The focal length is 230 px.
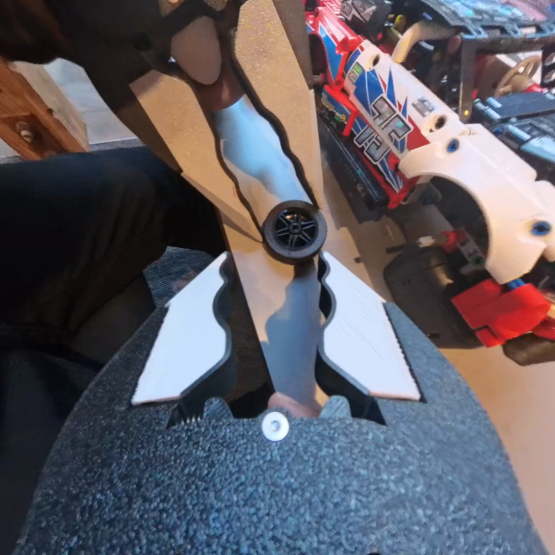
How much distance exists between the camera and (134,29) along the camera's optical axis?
0.310 feet

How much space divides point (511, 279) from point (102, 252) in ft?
1.334

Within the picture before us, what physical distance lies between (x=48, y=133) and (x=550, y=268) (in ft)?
3.796

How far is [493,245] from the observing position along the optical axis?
9.2 cm

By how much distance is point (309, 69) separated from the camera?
0.365 feet

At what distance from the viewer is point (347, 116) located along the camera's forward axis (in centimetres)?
15.4

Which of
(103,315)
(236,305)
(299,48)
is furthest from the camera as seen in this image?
(236,305)

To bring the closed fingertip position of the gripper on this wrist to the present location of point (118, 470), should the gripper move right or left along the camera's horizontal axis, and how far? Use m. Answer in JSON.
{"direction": "left", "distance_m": 0.030}

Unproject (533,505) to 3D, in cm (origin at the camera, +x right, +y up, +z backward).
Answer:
(16.0, -14.3, -14.6)

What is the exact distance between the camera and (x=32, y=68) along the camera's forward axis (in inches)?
26.14

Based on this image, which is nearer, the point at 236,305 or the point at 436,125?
the point at 436,125

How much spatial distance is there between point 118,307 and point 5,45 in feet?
0.983

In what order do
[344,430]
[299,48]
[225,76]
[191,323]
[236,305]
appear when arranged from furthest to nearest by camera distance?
[236,305], [225,76], [299,48], [191,323], [344,430]

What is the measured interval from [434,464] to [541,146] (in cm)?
13.3

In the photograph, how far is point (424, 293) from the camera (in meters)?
0.137

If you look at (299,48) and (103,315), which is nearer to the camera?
(299,48)

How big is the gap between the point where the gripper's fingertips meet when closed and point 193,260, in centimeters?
76.6

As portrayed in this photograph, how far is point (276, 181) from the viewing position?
18.4 centimetres

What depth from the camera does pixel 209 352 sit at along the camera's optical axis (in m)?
0.073

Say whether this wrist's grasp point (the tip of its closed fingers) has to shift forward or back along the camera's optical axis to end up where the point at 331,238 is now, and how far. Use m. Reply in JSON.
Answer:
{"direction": "forward", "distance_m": 0.024}

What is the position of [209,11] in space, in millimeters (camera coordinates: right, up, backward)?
(-30, 116, -101)

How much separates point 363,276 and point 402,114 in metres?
0.099

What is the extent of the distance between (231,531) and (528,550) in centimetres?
5.0

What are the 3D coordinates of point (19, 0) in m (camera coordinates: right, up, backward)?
(-0.148, 0.159, -0.134)

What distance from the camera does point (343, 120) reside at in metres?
0.157

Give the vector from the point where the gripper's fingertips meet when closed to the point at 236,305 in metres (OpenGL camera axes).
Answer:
(-0.143, -0.111, -0.654)
